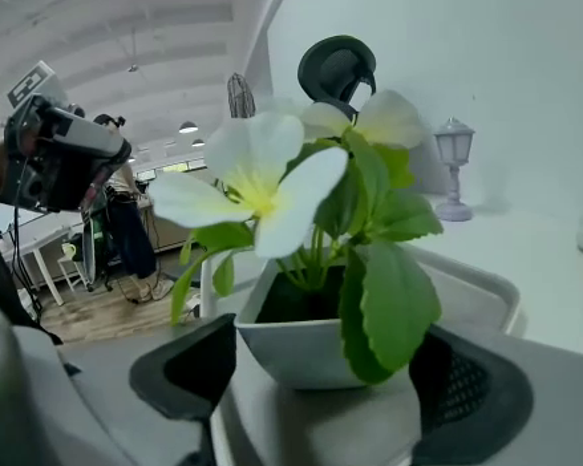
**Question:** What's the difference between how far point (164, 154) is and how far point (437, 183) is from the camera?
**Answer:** Approx. 414.3 centimeters

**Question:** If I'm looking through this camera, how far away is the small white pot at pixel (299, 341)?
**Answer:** Approx. 8.6 centimeters

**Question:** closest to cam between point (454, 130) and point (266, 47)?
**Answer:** Point (454, 130)

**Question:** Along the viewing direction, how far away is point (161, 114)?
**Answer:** Approx. 382.0 centimeters

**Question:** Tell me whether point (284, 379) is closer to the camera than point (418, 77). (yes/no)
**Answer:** Yes

